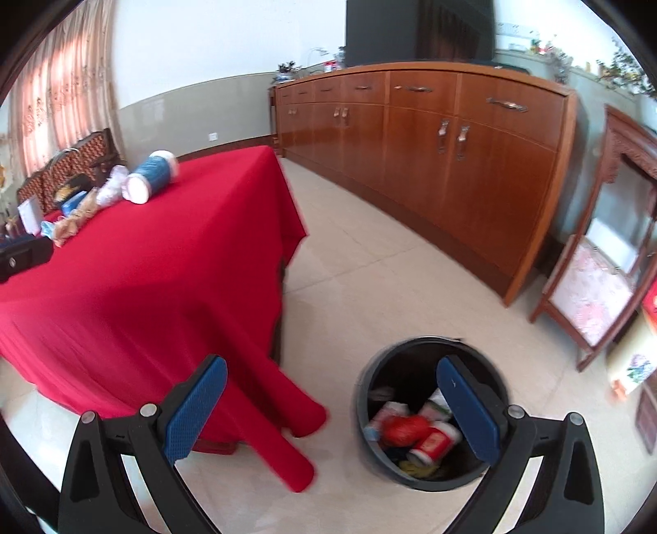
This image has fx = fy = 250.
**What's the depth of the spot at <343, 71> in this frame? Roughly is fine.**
101 centimeters

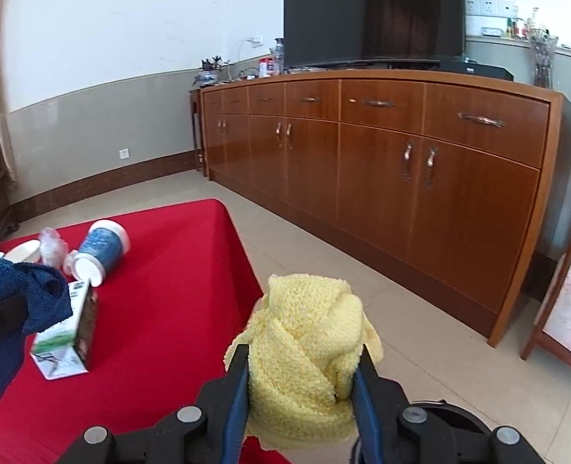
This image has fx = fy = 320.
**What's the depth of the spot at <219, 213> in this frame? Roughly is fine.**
62 centimeters

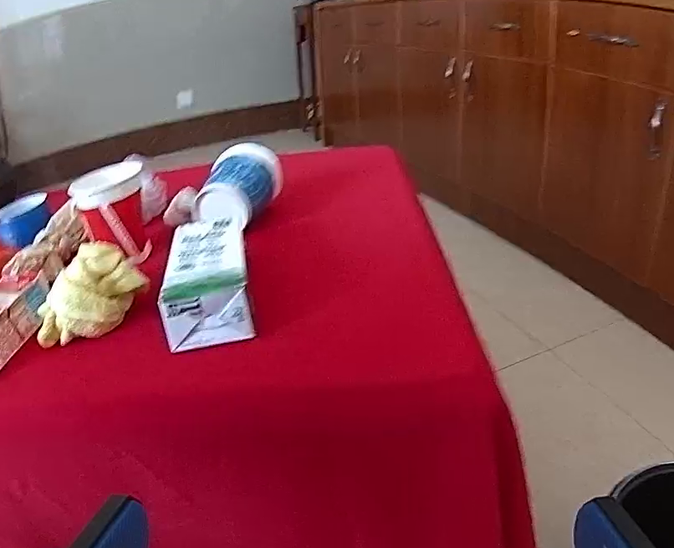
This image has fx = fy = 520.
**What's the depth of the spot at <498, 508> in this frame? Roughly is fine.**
29 centimeters

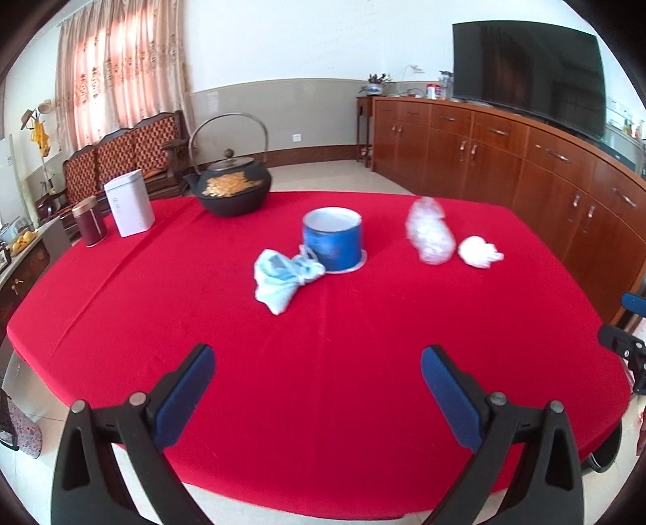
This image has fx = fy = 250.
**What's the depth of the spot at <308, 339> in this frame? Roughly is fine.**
22 centimeters

